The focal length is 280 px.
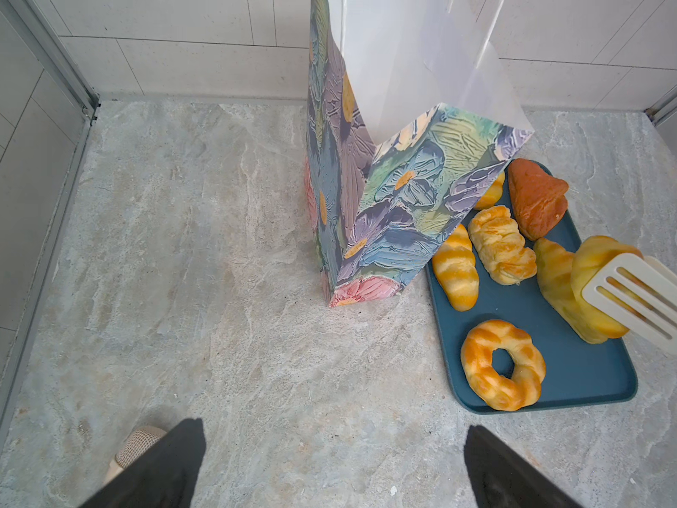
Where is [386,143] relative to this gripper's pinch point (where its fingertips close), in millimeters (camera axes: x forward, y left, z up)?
(69, -28, 112)

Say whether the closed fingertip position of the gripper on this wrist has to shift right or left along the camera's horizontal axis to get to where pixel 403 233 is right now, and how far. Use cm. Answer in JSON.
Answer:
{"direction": "right", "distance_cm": 6.0}

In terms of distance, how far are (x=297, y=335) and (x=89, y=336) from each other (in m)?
0.253

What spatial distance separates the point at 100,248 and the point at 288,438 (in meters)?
0.347

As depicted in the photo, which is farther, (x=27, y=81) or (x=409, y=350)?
(x=27, y=81)

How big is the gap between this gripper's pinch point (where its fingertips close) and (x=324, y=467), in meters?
0.281

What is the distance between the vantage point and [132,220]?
1.348 feet

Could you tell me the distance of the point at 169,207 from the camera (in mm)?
427

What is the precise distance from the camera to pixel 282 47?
0.498 metres

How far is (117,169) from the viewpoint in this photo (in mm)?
444

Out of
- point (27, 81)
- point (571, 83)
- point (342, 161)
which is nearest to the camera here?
point (342, 161)

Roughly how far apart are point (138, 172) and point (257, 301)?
27.7 cm

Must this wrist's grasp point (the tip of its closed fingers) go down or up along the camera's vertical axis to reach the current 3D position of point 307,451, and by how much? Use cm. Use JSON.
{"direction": "down", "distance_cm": 15.7}

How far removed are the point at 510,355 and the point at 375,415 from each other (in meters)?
0.200

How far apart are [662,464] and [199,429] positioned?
57.0 cm

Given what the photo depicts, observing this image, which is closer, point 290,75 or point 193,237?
point 193,237

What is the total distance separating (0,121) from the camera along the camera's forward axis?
15.05 inches

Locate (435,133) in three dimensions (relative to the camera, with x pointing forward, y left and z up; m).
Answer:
(0.169, -0.056, 0.065)

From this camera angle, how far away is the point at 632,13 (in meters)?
0.512

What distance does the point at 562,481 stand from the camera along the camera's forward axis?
0.334 meters

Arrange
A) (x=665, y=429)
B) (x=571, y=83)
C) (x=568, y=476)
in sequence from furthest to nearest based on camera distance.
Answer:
(x=571, y=83) > (x=665, y=429) > (x=568, y=476)

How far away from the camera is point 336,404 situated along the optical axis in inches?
13.42

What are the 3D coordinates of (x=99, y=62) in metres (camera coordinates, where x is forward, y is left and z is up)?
(0.484, 0.396, 0.296)

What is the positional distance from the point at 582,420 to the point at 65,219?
75.6 centimetres

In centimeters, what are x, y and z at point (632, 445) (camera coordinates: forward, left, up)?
(36.1, -38.3, -23.2)

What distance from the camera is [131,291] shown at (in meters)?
0.369
